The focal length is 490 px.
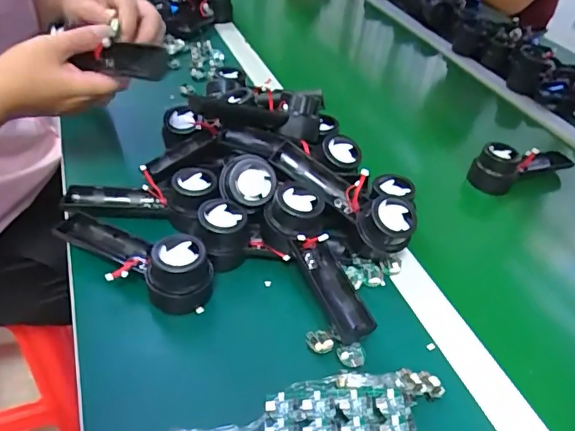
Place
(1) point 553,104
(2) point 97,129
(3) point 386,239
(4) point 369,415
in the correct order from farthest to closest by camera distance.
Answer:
(1) point 553,104 > (2) point 97,129 > (3) point 386,239 > (4) point 369,415

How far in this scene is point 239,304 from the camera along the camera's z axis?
458 mm

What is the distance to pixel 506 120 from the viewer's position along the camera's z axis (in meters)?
0.92

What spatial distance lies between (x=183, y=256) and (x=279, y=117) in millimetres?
197

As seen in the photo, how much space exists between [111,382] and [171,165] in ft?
0.76

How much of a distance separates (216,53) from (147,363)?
55.6 centimetres

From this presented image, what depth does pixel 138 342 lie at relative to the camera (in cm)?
43.1

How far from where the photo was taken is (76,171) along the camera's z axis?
0.64 meters

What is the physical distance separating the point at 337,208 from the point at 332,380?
6.96 inches

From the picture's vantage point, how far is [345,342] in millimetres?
424

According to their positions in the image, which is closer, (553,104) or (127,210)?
(127,210)

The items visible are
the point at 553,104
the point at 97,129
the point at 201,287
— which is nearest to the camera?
the point at 201,287

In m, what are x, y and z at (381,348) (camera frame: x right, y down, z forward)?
(0.083, 0.118, 0.434)

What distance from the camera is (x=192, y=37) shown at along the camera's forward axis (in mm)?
872

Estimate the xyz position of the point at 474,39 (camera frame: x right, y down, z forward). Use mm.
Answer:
(369, -348, 965)

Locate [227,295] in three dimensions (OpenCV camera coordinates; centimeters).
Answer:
(-5.6, 7.5, 46.1)

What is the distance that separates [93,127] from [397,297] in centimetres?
40.0

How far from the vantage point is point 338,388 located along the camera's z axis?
38.4cm

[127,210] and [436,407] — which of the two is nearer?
[436,407]

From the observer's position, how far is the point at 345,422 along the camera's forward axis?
1.173ft

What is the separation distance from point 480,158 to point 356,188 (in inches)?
9.16

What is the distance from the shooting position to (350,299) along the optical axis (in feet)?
1.44

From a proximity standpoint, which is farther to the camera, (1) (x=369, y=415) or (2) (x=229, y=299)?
(2) (x=229, y=299)
